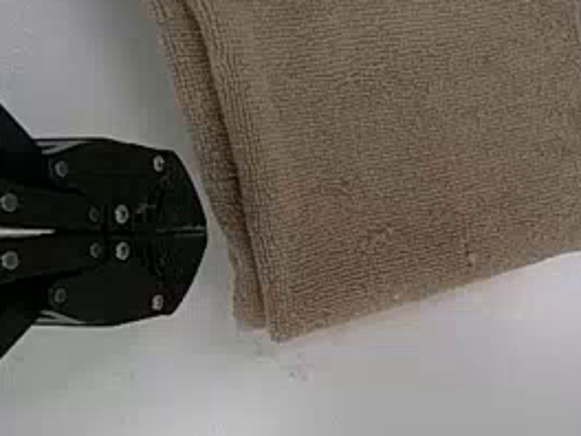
The surface at (573, 53) — depth?
[A] 35.6 cm [B] 20.8 cm
B
What's the distance from my viewpoint to the surface at (562, 249)?
[A] 21.3 cm [B] 10.7 cm [C] 5.4 cm [D] 2.7 cm
A
I want to know how far the surface at (419, 183) is from the camera.
[A] 20.4 cm [B] 44.7 cm
A
